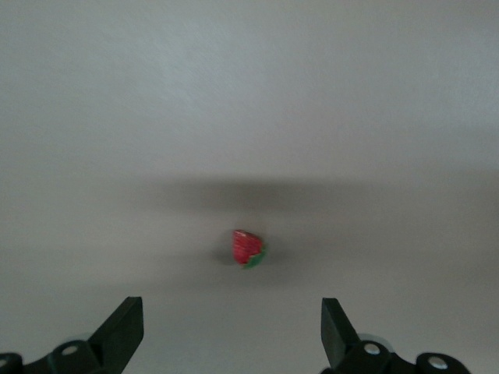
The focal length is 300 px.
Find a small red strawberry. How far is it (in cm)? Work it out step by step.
Pixel: (248, 247)
Opposite edges: (248, 232), (248, 267)
Size in pixels = 267 - 232 = 35 px
Actual size ≈ 3.2 cm
Distance = focal length × actual size / size in pixels = 300 × 3.2 / 35 = 27.4 cm
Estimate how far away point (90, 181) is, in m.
0.276
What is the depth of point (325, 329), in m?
0.141
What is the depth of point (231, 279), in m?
0.308
